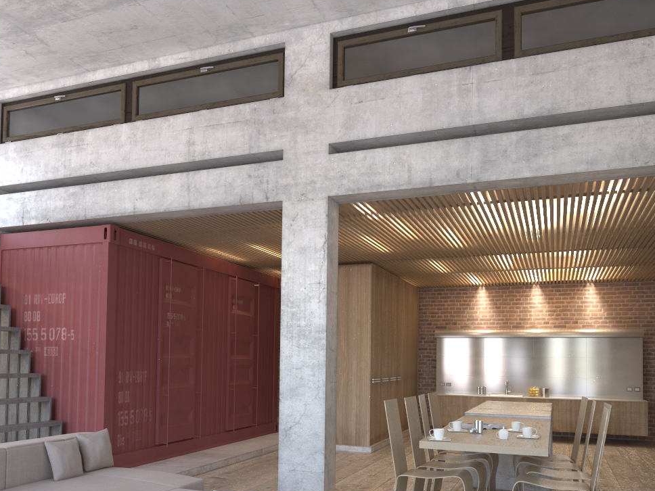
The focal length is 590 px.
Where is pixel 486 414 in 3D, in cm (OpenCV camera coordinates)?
(194, 205, 701)

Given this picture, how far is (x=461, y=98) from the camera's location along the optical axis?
6034mm

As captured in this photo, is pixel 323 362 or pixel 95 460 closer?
pixel 95 460

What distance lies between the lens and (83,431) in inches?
281

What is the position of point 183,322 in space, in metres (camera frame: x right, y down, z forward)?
(-2.14, 1.13, 8.73)

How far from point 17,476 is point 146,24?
4798 millimetres

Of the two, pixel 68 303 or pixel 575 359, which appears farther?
pixel 575 359

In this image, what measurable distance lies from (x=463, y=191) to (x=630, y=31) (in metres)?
1.96

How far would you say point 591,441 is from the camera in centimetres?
1141

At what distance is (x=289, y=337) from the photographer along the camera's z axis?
20.4 feet

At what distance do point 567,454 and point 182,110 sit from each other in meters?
8.01

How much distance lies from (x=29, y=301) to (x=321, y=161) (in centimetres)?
440

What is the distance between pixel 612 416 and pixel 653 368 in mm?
1645

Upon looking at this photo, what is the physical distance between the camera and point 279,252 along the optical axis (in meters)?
9.59

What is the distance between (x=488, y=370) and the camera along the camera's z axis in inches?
493

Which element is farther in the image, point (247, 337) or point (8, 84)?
point (247, 337)

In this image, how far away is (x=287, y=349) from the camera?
621 centimetres

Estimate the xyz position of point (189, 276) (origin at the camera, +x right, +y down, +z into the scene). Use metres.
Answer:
(-2.08, 0.47, 9.00)

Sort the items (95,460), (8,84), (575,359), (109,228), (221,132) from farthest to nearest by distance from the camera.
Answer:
1. (575,359)
2. (8,84)
3. (109,228)
4. (221,132)
5. (95,460)

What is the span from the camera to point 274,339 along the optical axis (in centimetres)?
1159

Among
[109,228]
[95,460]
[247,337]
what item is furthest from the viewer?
[247,337]

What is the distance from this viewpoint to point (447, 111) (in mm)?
6065

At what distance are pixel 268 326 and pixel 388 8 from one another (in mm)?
6555
